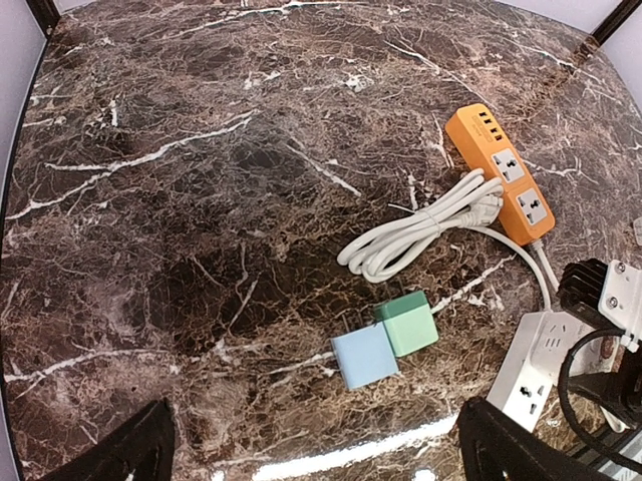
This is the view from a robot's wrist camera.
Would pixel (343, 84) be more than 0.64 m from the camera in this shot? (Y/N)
N
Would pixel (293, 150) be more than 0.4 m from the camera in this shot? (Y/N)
N
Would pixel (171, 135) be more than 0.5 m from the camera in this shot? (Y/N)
N
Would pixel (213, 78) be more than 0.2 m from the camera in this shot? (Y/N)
Y
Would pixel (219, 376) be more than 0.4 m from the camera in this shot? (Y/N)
N
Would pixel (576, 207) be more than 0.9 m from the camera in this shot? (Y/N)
N
